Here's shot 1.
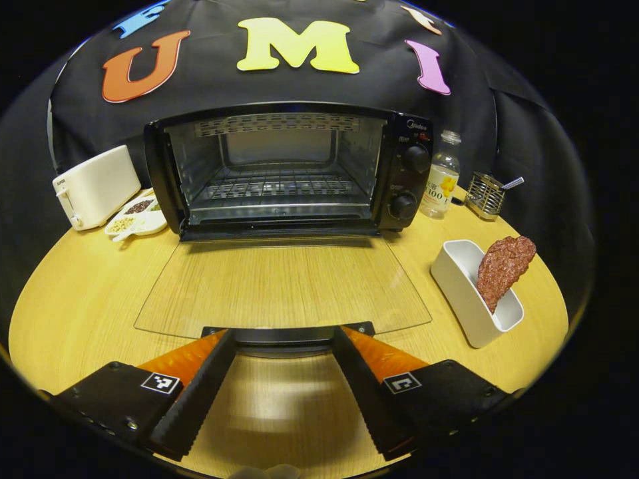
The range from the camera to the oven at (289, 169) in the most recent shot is 16 inches.
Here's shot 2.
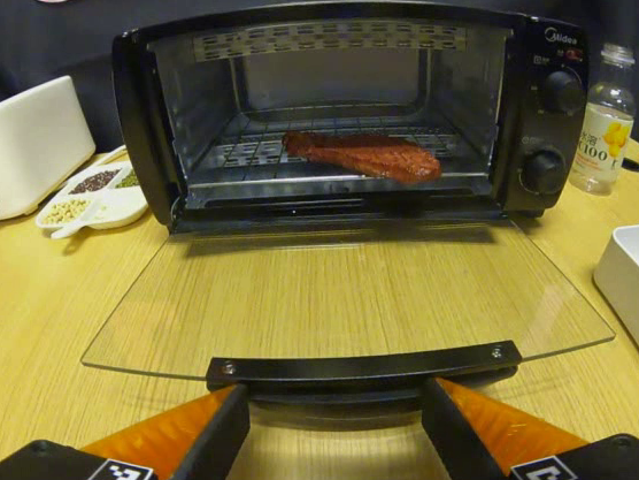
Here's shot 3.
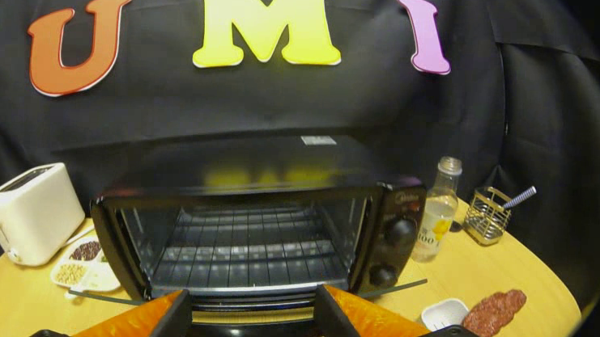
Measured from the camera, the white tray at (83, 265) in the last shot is 11 inches away.
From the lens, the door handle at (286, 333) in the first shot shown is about 6 inches away.
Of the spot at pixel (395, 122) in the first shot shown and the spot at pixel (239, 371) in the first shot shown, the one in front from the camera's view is the spot at pixel (239, 371) in the first shot shown.
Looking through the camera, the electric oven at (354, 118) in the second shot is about 16 inches away.
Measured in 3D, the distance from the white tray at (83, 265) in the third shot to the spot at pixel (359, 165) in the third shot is 17 inches.
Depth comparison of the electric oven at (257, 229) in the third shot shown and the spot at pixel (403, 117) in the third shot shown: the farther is the spot at pixel (403, 117) in the third shot shown.
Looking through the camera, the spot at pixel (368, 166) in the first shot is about 10 inches away.
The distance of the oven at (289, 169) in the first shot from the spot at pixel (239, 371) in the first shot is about 15 inches.
